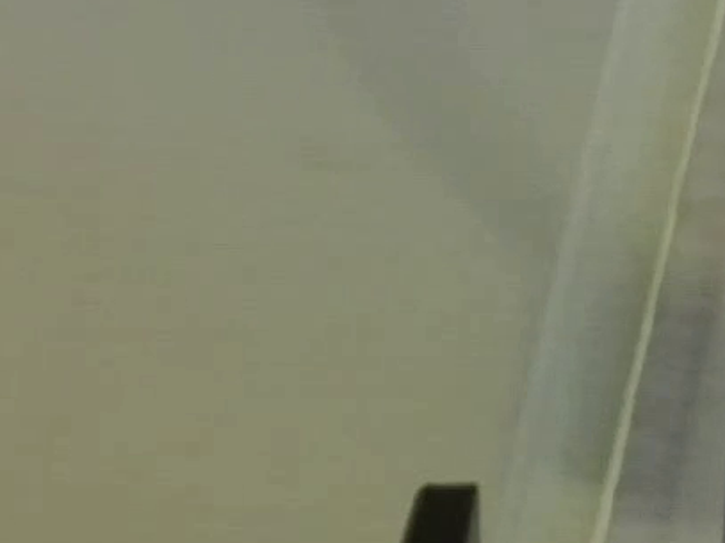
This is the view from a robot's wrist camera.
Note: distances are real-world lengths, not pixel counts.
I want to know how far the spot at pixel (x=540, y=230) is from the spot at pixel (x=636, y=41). 3.2 centimeters
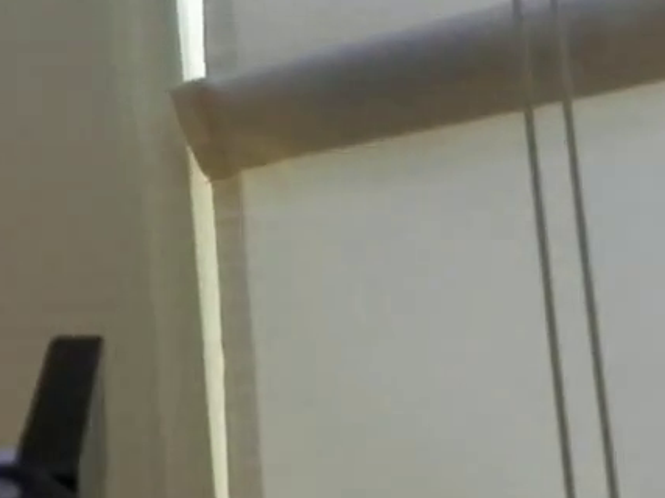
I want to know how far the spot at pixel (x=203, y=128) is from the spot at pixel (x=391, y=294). 5.7 centimeters
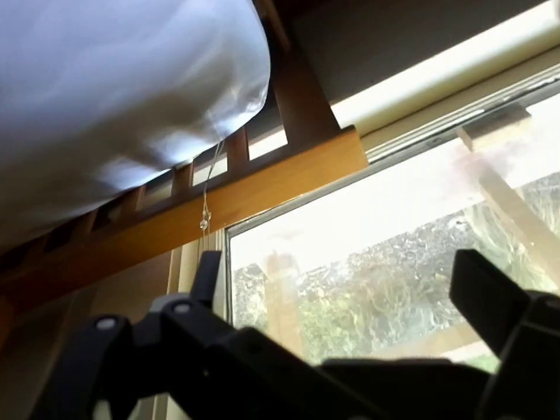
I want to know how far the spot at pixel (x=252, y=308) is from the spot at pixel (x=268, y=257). 10.4 centimeters
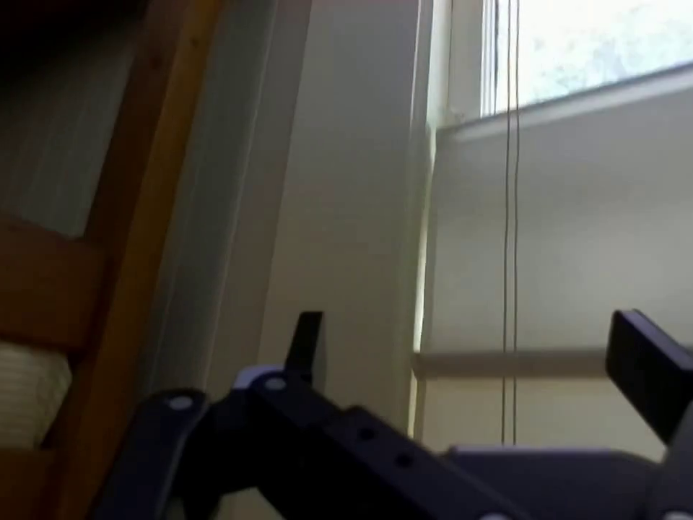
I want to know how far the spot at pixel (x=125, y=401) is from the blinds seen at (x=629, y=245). 42.5 centimeters
